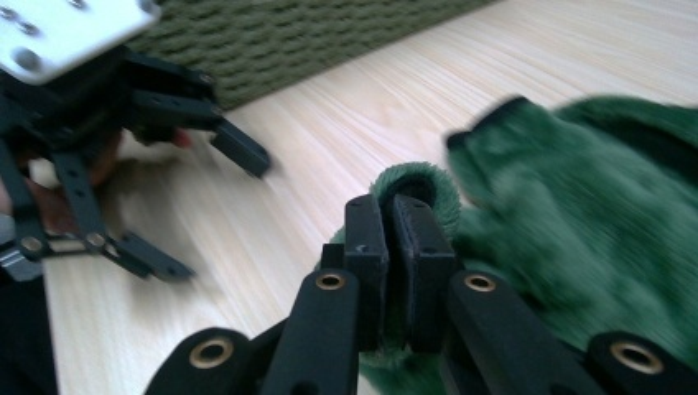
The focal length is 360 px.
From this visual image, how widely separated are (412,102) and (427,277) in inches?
8.87

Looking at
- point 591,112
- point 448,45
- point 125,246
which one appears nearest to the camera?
point 125,246

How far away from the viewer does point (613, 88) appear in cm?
26.3

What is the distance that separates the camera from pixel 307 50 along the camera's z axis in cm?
29.5

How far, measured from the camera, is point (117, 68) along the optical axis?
19.1 centimetres

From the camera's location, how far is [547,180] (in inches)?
6.58

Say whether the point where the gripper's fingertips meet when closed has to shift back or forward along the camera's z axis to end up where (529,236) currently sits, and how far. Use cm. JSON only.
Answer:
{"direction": "forward", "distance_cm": 3.2}

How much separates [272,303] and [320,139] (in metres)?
0.126

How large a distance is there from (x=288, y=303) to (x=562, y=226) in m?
0.134

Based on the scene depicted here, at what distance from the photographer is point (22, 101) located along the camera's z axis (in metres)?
0.156

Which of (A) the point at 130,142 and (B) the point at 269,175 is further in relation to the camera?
(A) the point at 130,142

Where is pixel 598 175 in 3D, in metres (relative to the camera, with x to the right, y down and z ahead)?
(0.114, -0.010, 0.162)

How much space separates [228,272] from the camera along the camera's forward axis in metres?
0.203

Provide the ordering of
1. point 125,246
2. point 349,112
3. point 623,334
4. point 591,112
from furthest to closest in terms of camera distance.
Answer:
point 349,112 > point 591,112 > point 125,246 > point 623,334

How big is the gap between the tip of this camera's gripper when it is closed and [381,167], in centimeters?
13.1

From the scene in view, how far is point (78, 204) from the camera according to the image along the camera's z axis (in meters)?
0.167

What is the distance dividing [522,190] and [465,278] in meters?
0.114

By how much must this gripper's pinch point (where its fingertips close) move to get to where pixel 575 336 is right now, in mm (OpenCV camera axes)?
(65, 39, 2)

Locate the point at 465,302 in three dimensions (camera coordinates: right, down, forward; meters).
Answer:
(0.021, 0.019, 0.063)

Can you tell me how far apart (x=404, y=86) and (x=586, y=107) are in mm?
130

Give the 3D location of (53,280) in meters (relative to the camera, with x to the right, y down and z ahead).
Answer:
(-0.177, 0.050, 0.213)

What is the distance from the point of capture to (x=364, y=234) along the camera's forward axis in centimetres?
8.2

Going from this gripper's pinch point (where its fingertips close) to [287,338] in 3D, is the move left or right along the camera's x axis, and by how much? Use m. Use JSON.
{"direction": "left", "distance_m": 0.018}

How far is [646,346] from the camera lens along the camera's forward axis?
0.055 m

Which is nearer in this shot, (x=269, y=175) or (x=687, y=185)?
(x=687, y=185)

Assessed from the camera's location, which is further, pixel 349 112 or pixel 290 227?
pixel 349 112

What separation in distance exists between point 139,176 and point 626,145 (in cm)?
31.3
